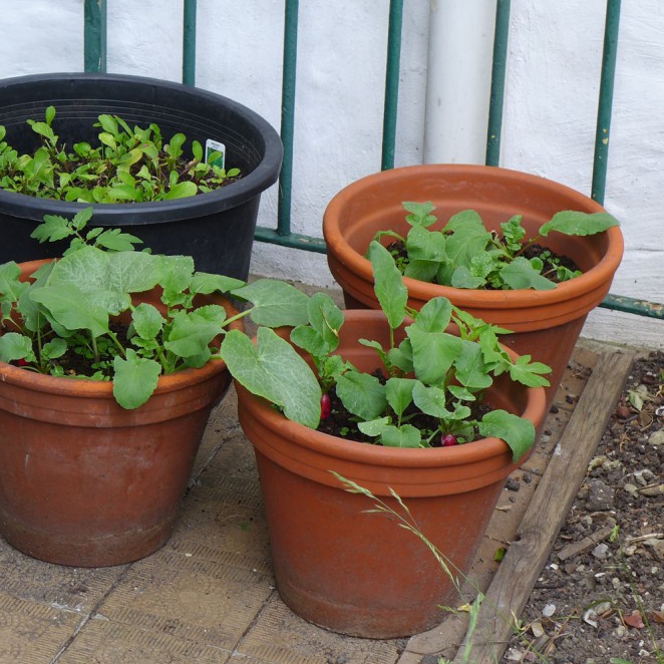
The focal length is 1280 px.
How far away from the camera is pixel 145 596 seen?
2399 mm

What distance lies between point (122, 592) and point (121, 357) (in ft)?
1.46

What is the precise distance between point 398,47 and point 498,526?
1.11m

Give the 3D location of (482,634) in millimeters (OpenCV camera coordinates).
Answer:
(274, 549, 2327)

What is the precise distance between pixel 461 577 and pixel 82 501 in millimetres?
716

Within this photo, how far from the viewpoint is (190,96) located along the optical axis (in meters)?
2.97

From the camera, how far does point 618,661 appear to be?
2251 millimetres

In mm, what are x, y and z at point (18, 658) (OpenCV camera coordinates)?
(-552, 575, 2238)

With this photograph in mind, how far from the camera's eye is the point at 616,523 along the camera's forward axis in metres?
2.61

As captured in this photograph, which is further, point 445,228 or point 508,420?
point 445,228

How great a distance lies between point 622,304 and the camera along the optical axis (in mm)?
3048

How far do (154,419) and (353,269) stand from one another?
1.79 ft

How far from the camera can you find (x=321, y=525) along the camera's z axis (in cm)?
222

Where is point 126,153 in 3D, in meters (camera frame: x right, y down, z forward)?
(-0.47, -0.41, 2.91)

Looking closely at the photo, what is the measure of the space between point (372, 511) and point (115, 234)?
0.76m

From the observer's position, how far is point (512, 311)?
2488 millimetres

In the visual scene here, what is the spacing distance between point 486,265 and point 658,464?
61cm

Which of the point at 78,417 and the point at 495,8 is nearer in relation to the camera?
the point at 78,417

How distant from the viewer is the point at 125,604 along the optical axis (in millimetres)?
2376

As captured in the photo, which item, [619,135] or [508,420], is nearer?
[508,420]

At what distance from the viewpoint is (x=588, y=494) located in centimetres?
271
